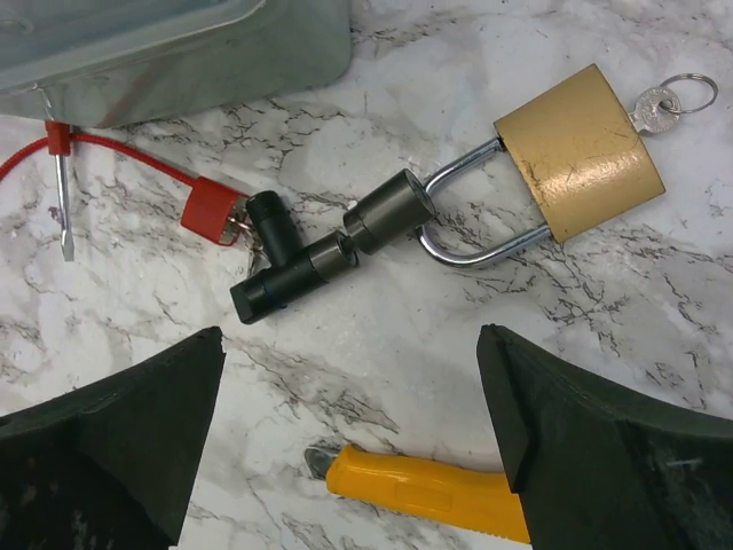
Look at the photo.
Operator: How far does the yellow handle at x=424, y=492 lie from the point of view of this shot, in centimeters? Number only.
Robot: 23.6
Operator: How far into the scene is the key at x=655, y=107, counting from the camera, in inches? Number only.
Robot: 7.9
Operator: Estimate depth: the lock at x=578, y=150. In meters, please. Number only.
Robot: 0.202
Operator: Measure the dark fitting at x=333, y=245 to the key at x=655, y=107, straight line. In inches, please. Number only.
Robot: 6.5
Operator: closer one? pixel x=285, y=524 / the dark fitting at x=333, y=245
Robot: dark fitting at x=333, y=245
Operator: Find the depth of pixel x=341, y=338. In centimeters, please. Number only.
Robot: 26.4
